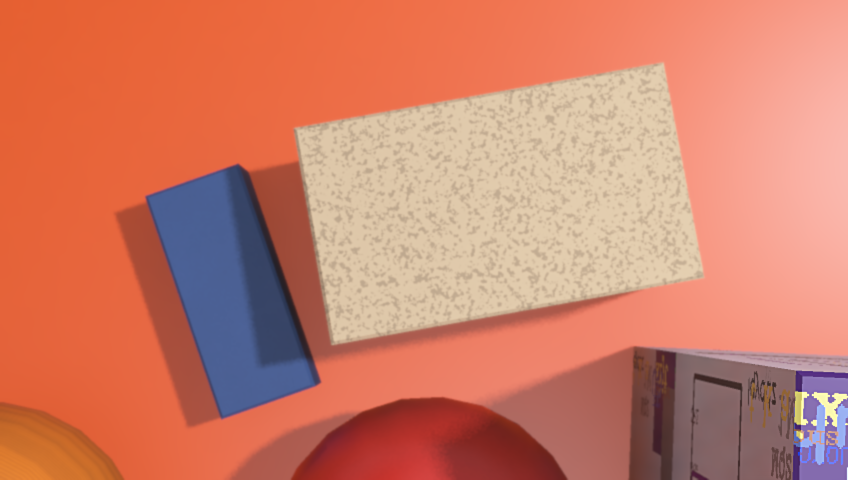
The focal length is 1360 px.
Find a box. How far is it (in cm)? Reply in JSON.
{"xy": [233, 290], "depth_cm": 34.4}
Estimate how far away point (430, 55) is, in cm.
37.0
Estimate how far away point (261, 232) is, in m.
0.346
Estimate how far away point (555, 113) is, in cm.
30.9
